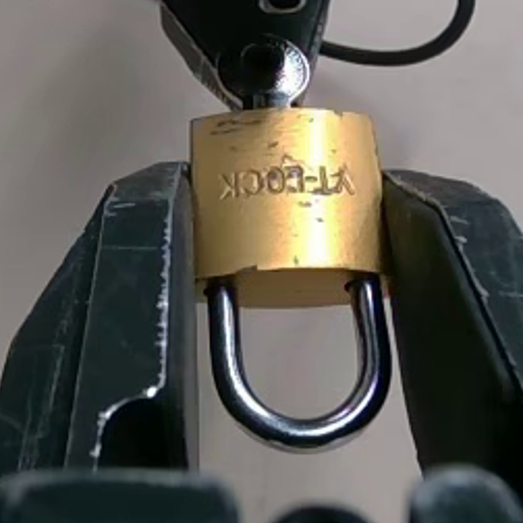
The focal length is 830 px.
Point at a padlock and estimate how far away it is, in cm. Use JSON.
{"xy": [287, 177], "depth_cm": 10.2}
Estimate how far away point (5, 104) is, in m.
0.243
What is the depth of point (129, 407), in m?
0.063
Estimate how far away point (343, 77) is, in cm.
30.0
